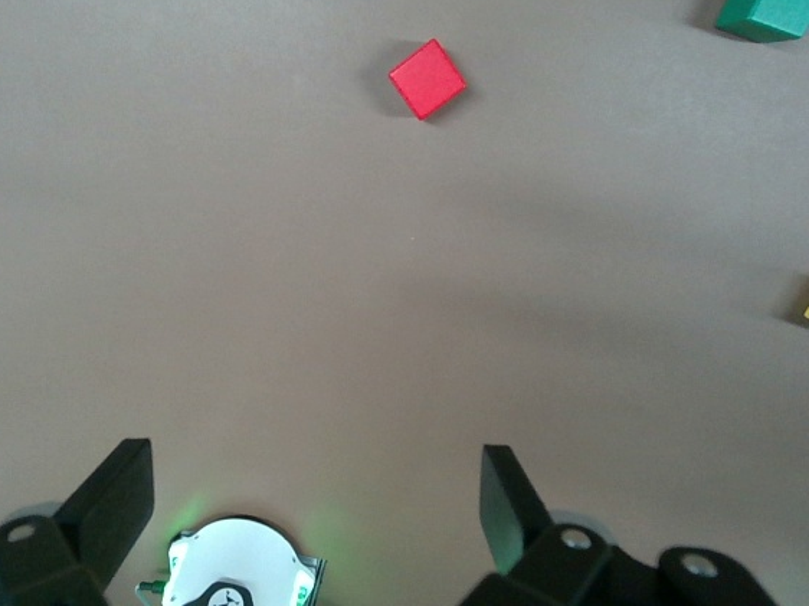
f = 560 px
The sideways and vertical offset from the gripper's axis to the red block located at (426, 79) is seven centimetres right and nineteen centimetres up.
